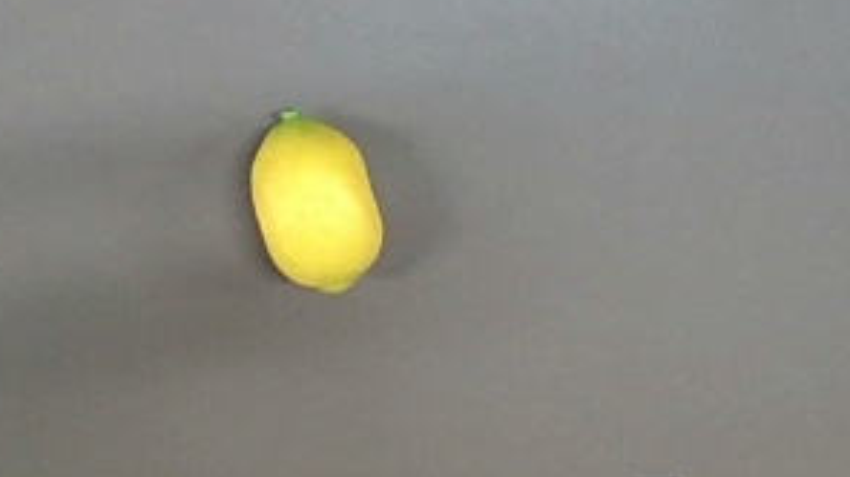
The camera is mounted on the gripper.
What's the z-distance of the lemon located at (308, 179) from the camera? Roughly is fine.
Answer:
0.54 m
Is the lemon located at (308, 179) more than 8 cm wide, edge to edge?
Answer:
no
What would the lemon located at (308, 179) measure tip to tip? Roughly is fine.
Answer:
0.09 m
